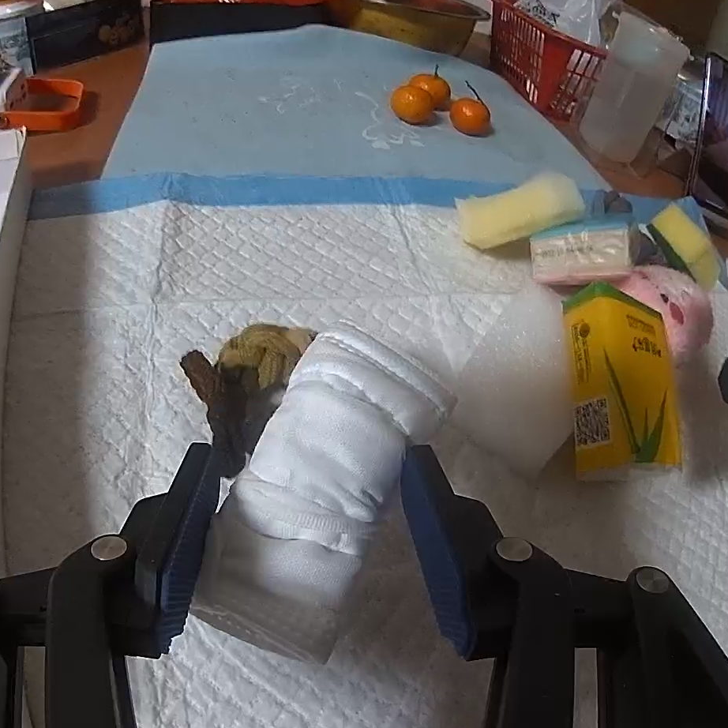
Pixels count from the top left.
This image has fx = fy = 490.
Q1. Looking at the white cloth located at (285, 548), would the pink plush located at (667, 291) have to come closer to the camera or go farther from it to end up there?
A1. closer

Q2. If the robot picked up the pink plush, which horizontal direction would it need to carry it to reach the white cloth located at (285, 548)?
A2. left

Q3. For grasp planning: is the width of the white cloth located at (285, 548) more than 6 cm? Return a boolean.
A3. false

Q4. Toward the pink plush, does the white cloth located at (285, 548) need to move up or down in the image?
A4. up

